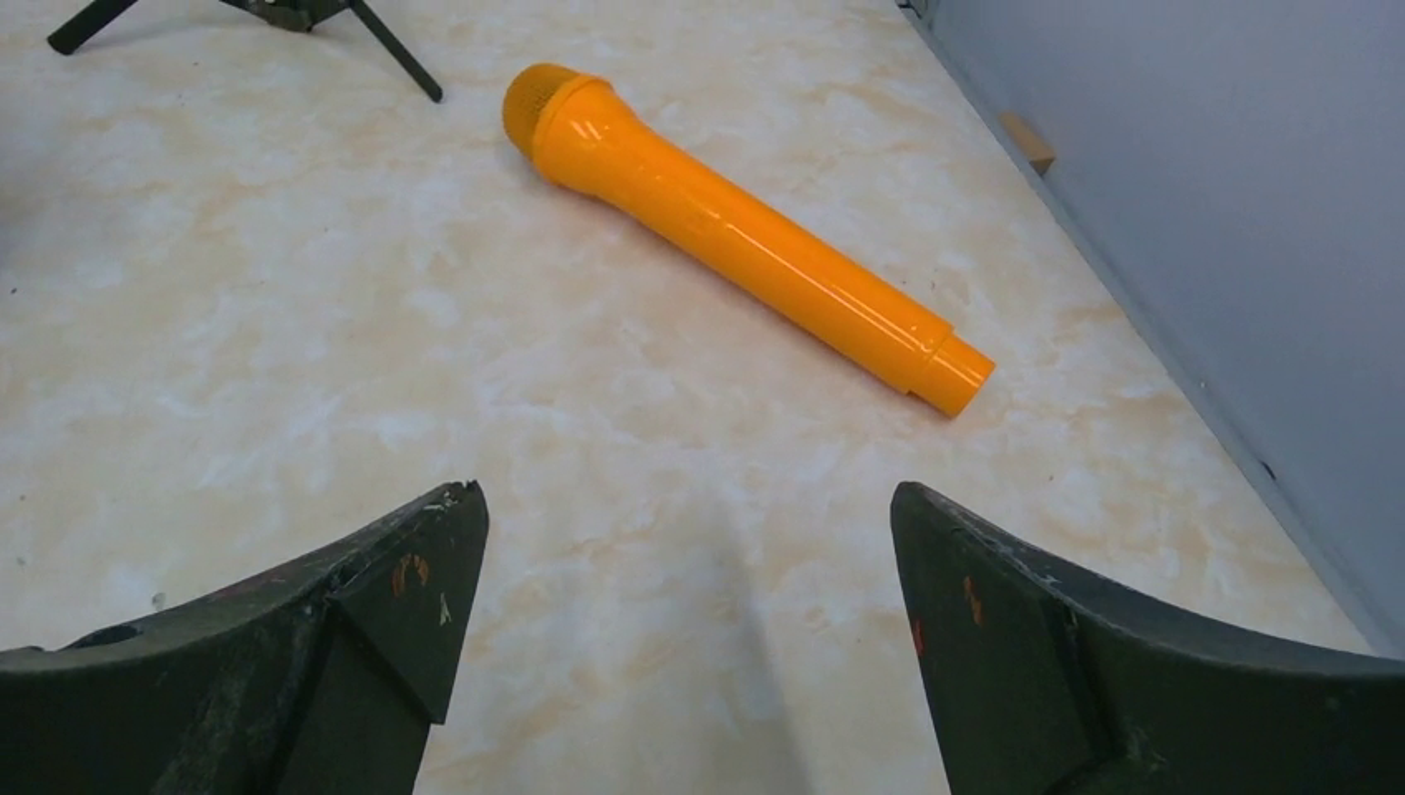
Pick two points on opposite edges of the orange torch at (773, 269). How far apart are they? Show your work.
Physical size ≈ 23.0 cm
Edge pixels: (510, 83), (965, 406)
Size in the image = sqrt((965 - 510)^2 + (406 - 83)^2) = 558 px
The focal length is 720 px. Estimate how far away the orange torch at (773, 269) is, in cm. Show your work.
Depth = focal length * physical size / size in the image = 720 * 23.0 / 558 = 29.7 cm
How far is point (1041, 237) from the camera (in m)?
0.348
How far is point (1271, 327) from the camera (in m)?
0.308
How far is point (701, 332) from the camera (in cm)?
29.0
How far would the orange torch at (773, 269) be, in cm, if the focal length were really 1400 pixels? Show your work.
Depth = focal length * physical size / size in the image = 1400 * 23.0 / 558 = 57.7 cm
